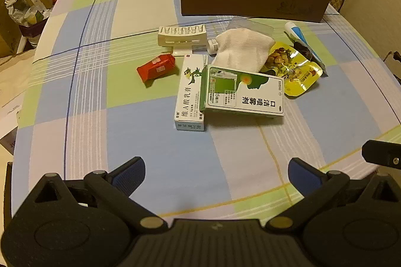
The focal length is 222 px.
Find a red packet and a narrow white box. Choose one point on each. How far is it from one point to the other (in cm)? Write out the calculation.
Red packet: pixel (155, 66), depth: about 33.0 cm
Narrow white box: pixel (191, 93), depth: about 30.4 cm
Gap across the image: about 7.3 cm
Depth gap = 33.0 - 30.4 = 2.6 cm
Distance = sqrt(gap across the image^2 + depth gap^2) = sqrt(7.3^2 + 2.6^2) = 7.7 cm
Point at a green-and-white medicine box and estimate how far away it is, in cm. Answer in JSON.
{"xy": [245, 94], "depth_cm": 28.1}
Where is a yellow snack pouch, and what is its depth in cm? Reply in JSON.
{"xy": [297, 74], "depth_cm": 35.4}
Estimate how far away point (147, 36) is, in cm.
40.8
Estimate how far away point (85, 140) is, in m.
0.28
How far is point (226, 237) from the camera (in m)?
0.05
